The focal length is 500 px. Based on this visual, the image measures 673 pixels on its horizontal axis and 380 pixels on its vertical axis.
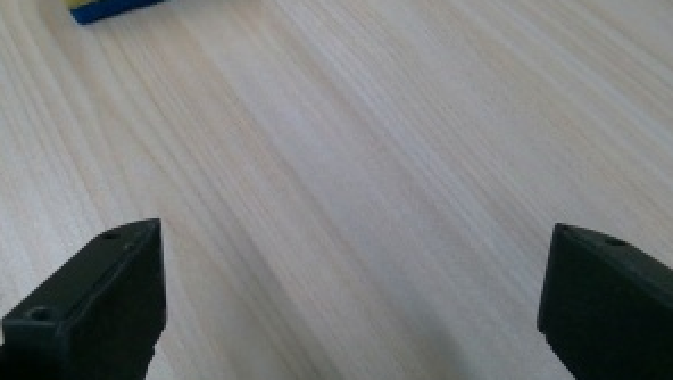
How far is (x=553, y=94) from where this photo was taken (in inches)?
6.54

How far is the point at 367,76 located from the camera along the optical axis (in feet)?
0.55

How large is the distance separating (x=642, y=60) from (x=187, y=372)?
0.567 feet

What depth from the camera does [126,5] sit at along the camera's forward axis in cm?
17.2

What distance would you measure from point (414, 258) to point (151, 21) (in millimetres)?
122

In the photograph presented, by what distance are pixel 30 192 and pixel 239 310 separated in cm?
7.6

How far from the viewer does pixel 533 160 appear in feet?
0.51

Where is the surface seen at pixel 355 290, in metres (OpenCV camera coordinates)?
(0.005, 0.028, 0.139)

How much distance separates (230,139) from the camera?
15.6 cm

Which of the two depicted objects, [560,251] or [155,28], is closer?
[560,251]

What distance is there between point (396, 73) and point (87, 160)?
0.10 meters

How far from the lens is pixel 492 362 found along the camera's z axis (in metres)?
0.13

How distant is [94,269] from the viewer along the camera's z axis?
71mm

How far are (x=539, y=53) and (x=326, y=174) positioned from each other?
3.32 inches

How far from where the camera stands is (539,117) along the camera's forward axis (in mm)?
163

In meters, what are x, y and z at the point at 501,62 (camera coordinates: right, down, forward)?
(0.055, -0.042, 0.170)

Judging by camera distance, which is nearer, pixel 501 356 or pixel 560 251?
pixel 560 251

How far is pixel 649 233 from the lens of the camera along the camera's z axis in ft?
0.49

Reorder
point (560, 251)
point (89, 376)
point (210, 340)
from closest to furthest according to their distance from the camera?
point (89, 376) → point (560, 251) → point (210, 340)

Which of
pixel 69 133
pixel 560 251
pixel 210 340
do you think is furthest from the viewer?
pixel 69 133

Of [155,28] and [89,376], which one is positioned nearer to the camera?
[89,376]

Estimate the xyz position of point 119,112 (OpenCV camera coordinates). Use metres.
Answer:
(-0.071, -0.025, 0.158)

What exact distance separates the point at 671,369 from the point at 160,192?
129 mm
